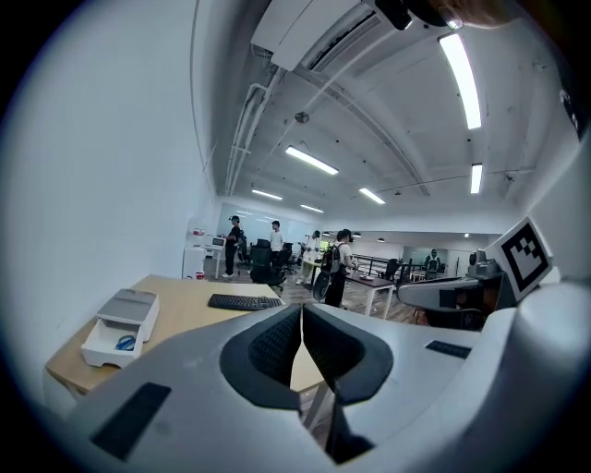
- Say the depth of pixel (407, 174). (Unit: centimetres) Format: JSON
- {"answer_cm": 308.8}
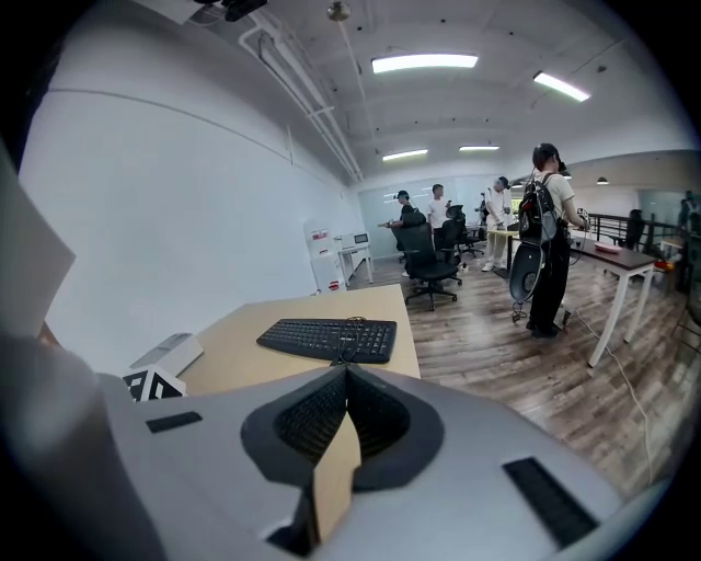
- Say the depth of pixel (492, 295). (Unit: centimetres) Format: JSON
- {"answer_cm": 172.4}
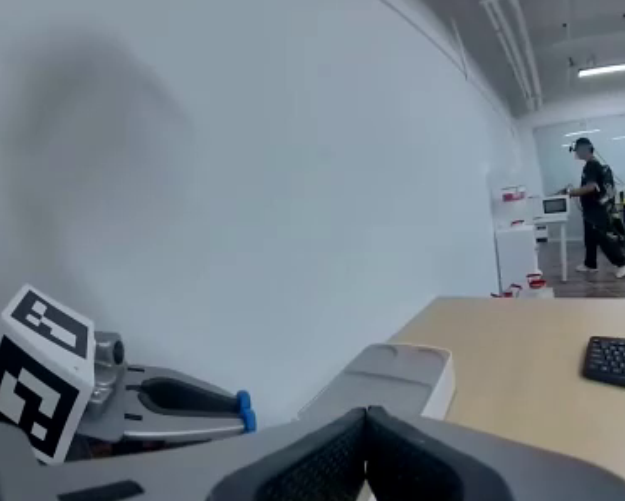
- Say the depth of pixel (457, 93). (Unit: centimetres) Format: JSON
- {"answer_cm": 138.6}
